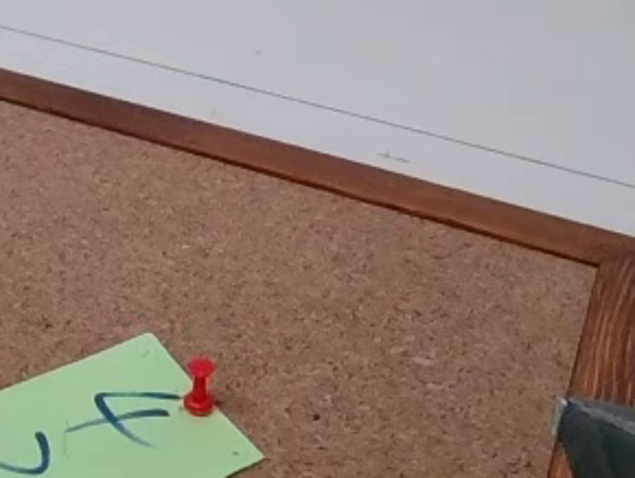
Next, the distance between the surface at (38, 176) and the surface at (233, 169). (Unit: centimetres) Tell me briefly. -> 6.5 centimeters
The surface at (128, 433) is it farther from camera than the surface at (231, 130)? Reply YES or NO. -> NO
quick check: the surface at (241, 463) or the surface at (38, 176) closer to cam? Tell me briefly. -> The surface at (241, 463), I think.
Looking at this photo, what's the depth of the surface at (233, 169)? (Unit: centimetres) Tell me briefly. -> Depth: 29.7 centimeters.
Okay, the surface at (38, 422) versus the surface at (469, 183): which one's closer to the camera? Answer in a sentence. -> The surface at (38, 422) is in front.
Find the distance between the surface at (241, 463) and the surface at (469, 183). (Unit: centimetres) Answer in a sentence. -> The distance is about 16.6 centimeters.
